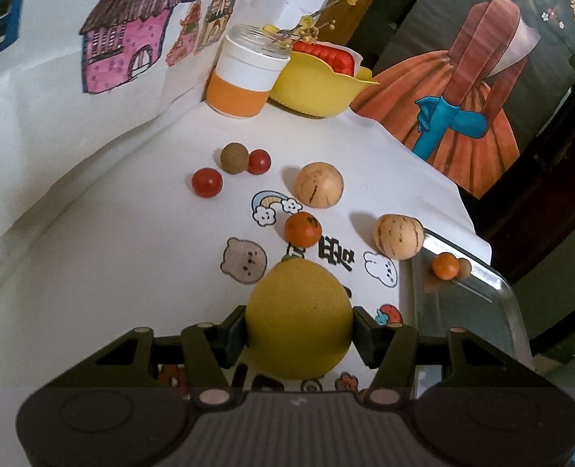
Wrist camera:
1. Give the pixel coordinates of the orange-banded white jar. Don't guess: give None if it isn't shown.
<247, 73>
2. Who is nearer to the camera, the spot at <527, 93> or the white cartoon-printed tablecloth at <148, 221>? Answer in a sentence. Don't guess: give None if it isn't shown.
The white cartoon-printed tablecloth at <148, 221> is closest.
3. Does the spot at <311, 117> sit beyond the 30 centimetres mark from the camera?
yes
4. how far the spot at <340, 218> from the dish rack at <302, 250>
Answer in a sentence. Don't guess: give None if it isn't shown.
None
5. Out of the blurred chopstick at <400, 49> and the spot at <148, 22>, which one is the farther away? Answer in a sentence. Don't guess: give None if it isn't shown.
None
